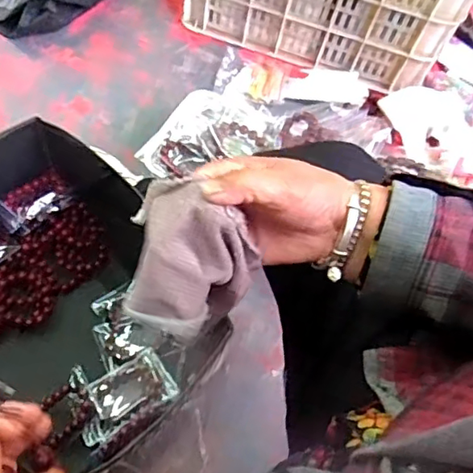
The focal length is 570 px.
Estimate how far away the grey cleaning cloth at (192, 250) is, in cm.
36.5
